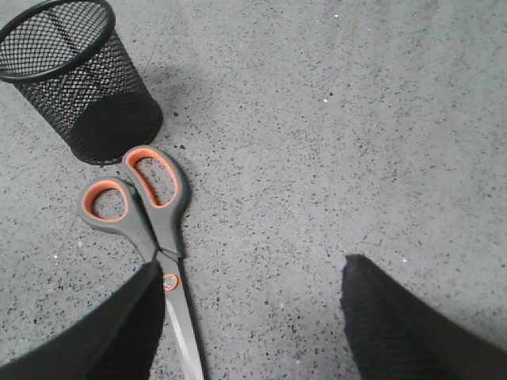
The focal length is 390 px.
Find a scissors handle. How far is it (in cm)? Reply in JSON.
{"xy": [164, 215], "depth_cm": 27.3}
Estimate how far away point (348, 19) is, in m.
0.377
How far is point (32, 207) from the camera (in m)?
0.312
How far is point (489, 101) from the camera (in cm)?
29.2
